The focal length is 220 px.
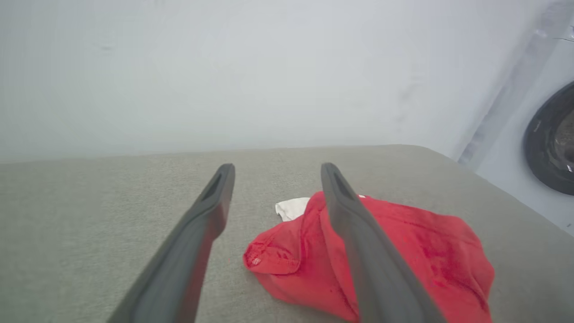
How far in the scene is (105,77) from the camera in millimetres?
441

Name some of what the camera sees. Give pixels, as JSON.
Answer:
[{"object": "washer", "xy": [553, 138]}]

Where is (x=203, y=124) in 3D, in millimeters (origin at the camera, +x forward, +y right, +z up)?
(557, -205, 76)

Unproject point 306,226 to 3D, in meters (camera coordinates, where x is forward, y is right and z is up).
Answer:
(0.216, 0.022, -0.071)

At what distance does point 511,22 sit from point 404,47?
1.664 feet

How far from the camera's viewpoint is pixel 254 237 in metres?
0.247

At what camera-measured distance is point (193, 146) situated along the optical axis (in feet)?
1.885

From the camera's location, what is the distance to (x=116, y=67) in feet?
1.441

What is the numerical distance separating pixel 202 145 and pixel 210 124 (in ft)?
0.207

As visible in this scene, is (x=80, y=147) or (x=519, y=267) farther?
(x=80, y=147)

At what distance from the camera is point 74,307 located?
172mm

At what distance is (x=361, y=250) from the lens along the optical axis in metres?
0.065

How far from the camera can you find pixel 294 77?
1.899ft

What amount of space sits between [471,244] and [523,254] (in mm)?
247

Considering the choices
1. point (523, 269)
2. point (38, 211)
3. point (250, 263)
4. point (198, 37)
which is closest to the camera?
point (250, 263)

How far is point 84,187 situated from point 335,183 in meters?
0.364

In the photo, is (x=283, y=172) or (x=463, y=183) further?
(x=463, y=183)

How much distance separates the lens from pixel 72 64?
0.411 m
